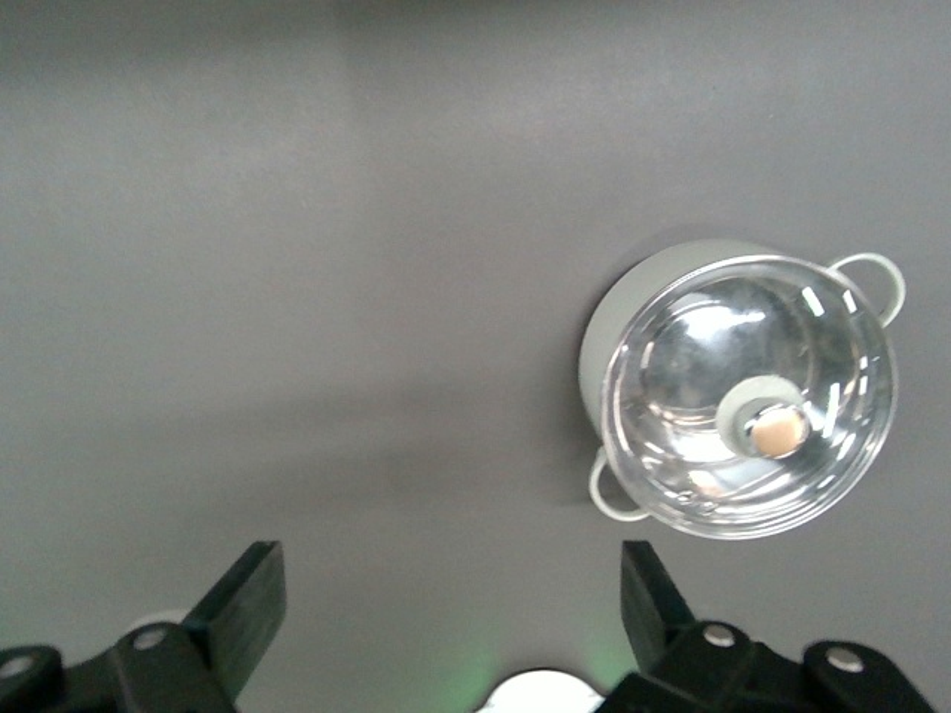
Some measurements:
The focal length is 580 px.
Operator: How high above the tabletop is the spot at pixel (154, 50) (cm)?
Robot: Its height is 0.0 centimeters.
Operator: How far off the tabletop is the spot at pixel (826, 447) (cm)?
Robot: Its height is 10.6 centimeters.
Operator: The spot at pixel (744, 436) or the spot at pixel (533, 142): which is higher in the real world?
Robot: The spot at pixel (744, 436) is higher.
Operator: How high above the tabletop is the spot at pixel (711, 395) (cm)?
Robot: It's 3.5 centimeters up.
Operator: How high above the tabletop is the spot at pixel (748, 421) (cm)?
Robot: It's 17.4 centimeters up.
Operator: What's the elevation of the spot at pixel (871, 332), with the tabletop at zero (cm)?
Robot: Its height is 10.1 centimeters.
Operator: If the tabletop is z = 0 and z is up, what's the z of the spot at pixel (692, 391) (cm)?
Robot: Its height is 3.2 centimeters.
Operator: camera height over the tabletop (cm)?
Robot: The camera is at 57.3 centimeters.
